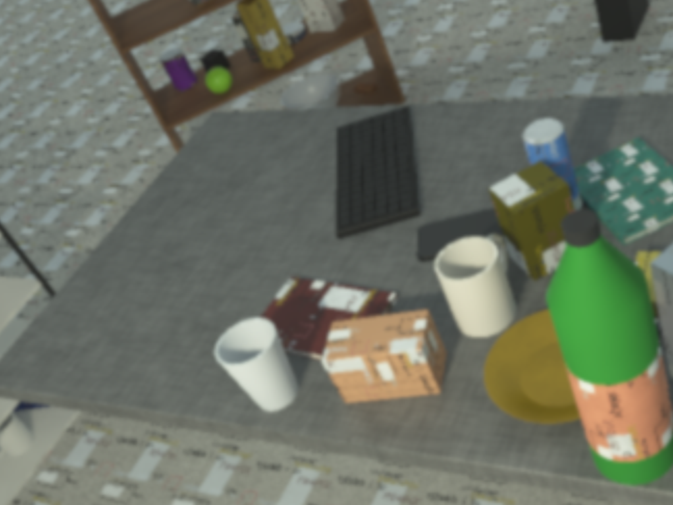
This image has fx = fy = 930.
[request] Distance, the mug located at (480, 294) to the box located at (532, 217)? A rough figure will do.
[reply] approximately 12 cm
[request] Distance, the keyboard located at (377, 173) to the point at (601, 387)? A rough figure will do.
[reply] approximately 71 cm
[request] Distance, the bottle located at (611, 354) to the point at (256, 219)? A rough figure will do.
[reply] approximately 83 cm
[request] Distance, the point at (493, 325) to the point at (399, 196)? A rough figure will do.
[reply] approximately 34 cm
[request] Distance, the point at (366, 131) to the point at (622, 146)? A rough figure will do.
[reply] approximately 44 cm
